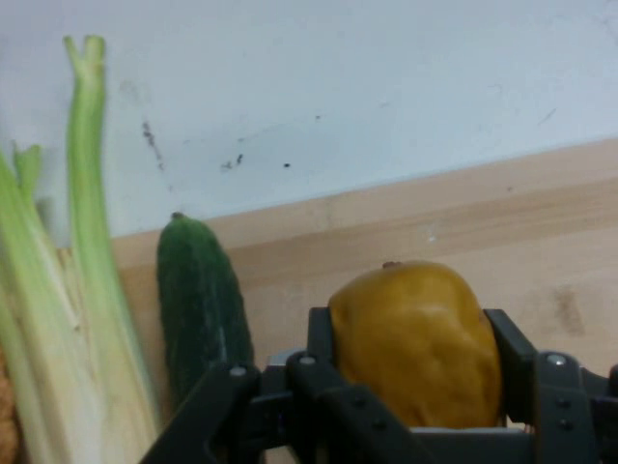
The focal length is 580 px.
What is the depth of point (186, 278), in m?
0.272
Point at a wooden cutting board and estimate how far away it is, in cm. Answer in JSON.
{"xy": [521, 222], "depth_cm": 27.7}
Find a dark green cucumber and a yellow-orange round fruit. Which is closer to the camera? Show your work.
Dark green cucumber: at (201, 299), depth ≈ 26.7 cm
Yellow-orange round fruit: at (418, 337), depth ≈ 14.6 cm
Depths: 14.6 < 26.7
Answer: yellow-orange round fruit
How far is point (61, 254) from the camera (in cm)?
30.6
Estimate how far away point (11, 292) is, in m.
0.292
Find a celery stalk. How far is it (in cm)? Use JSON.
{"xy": [86, 289], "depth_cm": 29.3}
